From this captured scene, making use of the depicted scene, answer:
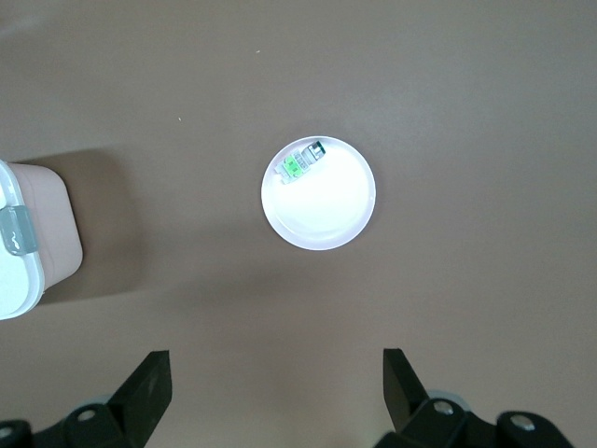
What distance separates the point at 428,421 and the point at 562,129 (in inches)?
24.99

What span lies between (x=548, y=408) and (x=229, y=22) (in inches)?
33.73

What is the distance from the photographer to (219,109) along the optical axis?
58.9cm

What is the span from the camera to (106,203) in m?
0.624

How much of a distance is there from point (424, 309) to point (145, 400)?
22.52 inches

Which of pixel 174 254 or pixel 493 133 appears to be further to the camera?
pixel 174 254

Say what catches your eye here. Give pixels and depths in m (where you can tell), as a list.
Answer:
- green-and-clear component (300, 161)
- pink plate (322, 213): 0.605 m

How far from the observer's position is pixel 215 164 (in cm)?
60.4

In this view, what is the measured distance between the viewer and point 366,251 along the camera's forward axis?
0.613m

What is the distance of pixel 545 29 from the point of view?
54.3 centimetres

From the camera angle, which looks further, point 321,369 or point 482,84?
point 321,369

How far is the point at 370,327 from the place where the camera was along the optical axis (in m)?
0.633

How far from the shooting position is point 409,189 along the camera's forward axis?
23.33 inches

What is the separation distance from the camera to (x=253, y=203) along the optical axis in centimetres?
61.1

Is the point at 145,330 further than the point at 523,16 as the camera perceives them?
Yes

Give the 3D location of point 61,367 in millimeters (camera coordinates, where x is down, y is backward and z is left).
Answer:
(270, -680, 455)

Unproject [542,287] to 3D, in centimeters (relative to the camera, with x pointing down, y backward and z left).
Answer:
(10.4, -60.5, -41.0)

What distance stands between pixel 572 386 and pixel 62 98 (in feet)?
3.314
